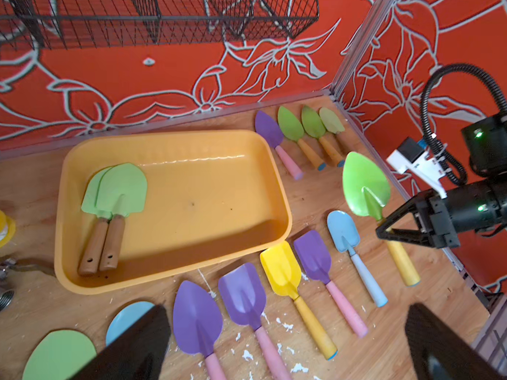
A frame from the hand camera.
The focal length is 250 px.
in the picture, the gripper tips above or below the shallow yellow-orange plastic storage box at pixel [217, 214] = below
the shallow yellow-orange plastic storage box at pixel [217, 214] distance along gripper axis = 13.8 inches
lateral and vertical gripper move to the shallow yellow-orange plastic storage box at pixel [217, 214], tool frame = left: 5.5 inches; down: 7.9 inches
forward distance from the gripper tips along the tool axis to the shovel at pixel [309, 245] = 13.2 inches
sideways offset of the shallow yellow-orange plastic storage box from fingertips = left: 5.5 inches
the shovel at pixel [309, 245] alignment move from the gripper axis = right: 2.0 inches; down: 10.4 inches
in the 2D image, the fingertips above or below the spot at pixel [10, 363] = above
